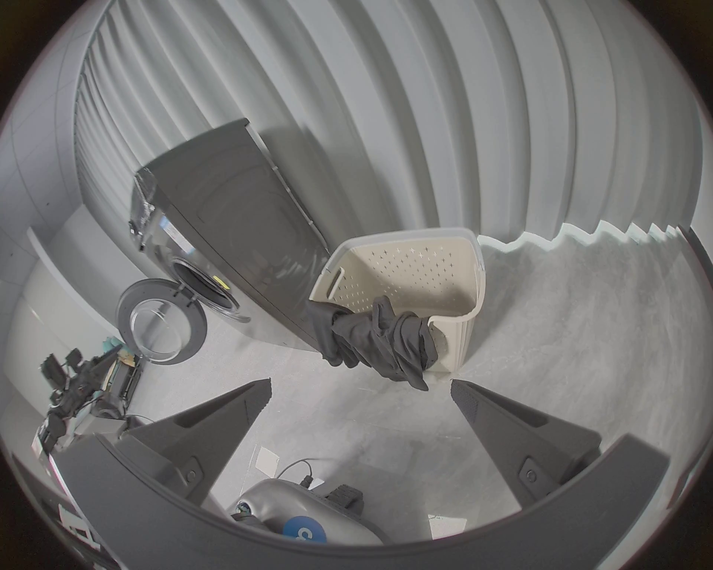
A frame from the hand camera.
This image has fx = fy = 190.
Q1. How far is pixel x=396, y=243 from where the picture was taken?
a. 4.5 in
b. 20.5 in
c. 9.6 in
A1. b. 20.5 in

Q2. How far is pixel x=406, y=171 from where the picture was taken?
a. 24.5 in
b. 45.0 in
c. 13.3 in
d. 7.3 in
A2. a. 24.5 in

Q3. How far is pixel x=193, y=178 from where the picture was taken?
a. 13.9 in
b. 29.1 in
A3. a. 13.9 in

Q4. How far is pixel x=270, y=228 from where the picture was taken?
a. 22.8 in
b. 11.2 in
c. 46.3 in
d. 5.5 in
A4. a. 22.8 in

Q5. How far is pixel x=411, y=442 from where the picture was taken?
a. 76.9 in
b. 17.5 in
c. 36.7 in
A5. b. 17.5 in

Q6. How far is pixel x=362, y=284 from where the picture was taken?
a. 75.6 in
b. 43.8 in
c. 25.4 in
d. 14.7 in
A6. c. 25.4 in

